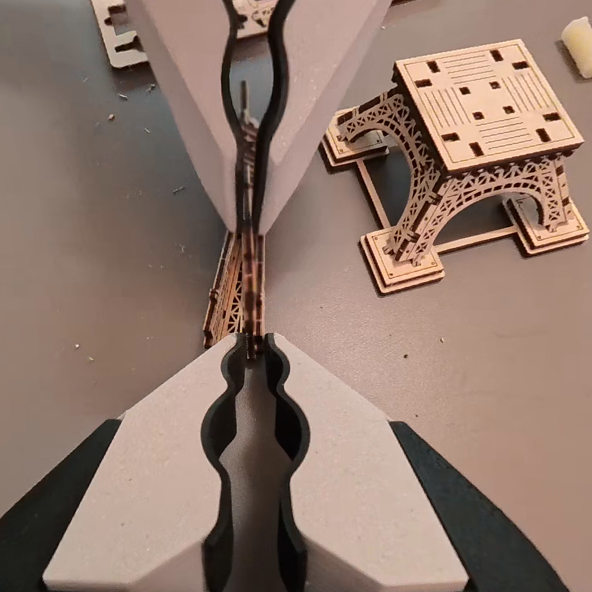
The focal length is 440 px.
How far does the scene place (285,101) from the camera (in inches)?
4.55

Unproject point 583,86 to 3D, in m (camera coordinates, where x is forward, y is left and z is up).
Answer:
(0.226, -0.123, 0.086)

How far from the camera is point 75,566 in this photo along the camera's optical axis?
0.056 meters

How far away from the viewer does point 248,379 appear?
152 millimetres

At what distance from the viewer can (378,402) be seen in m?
0.151

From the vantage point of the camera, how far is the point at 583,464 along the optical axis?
14.7 cm

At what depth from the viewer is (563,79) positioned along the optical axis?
22.7 cm

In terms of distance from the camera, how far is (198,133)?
0.118 m

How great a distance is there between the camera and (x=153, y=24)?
0.103 meters

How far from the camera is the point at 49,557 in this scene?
5.6 centimetres
